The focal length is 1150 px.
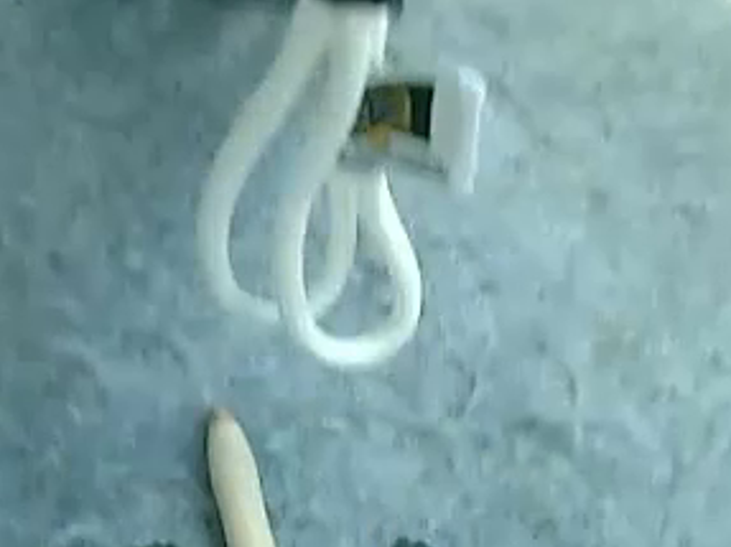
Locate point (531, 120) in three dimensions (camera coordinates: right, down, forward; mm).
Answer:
(43, -40, 311)

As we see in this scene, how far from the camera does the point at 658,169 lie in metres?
0.309

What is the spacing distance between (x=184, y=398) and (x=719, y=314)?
134 millimetres

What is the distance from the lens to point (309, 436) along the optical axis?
0.887 feet

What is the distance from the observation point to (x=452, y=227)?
296 mm

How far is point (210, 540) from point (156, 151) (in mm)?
103

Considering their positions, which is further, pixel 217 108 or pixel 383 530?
pixel 217 108

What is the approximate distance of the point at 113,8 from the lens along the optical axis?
31.4 cm

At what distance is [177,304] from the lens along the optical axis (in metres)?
0.280

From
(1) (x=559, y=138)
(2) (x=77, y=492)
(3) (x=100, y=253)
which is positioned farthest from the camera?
(1) (x=559, y=138)

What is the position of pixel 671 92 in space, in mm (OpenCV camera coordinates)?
(81, -48, 319)

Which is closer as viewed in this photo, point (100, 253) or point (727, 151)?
point (100, 253)

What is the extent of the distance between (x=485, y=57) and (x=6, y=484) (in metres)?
0.168

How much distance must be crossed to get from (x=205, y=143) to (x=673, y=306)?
0.411 ft

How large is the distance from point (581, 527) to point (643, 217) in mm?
83

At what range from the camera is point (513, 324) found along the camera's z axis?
287 millimetres

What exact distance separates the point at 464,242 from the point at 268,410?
6.7 cm

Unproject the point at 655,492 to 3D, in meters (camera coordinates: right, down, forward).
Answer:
(0.068, 0.052, 0.273)

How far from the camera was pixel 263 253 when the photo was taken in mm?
289

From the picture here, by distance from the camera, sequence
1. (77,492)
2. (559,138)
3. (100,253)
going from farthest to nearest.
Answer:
1. (559,138)
2. (100,253)
3. (77,492)

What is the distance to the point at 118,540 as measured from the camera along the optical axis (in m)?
0.256

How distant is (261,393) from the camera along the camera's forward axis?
27.3cm

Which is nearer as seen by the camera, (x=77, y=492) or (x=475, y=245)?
(x=77, y=492)
